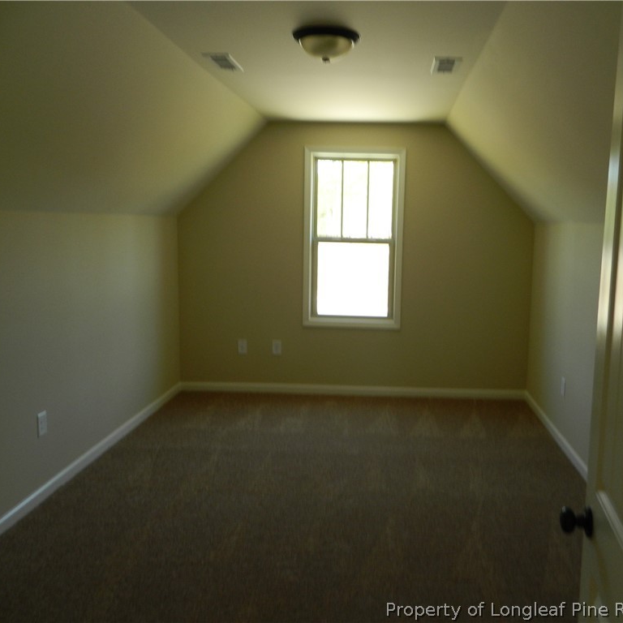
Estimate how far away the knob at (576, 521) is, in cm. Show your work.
Endpoints: (559, 522), (593, 522)
Real span ≈ 7.4 cm
Span in the image = 593 - 559 = 34 px
Focal length ≈ 600 px
Depth = focal length · real span / span in the image = 600 · 7.4 / 34 = 130.6 cm
